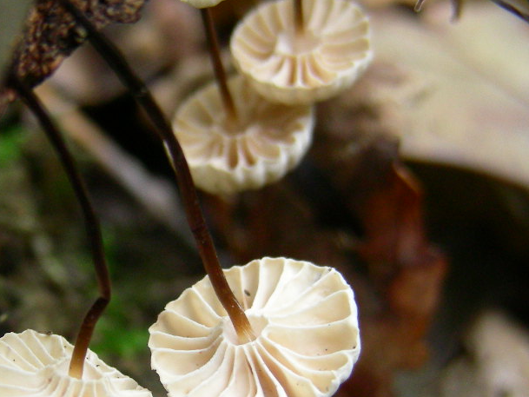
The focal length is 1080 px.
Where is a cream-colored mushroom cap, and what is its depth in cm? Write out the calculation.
Location: (275, 353)
Opposite edges: (156, 370), (355, 317)
Span in pixels = sqrt((355 - 156)^2 + (370 - 317)^2) = 206 px
Real span ≈ 1.1 cm
Depth = focal length * real span / span in pixels = 1080 * 1.1 / 206 = 5.8 cm
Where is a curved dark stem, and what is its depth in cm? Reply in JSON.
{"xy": [175, 155], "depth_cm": 5.8}
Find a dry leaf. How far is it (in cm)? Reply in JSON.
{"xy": [500, 106], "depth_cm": 9.2}
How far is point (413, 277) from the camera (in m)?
0.079
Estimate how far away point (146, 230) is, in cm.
9.9
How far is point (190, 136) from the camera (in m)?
0.071
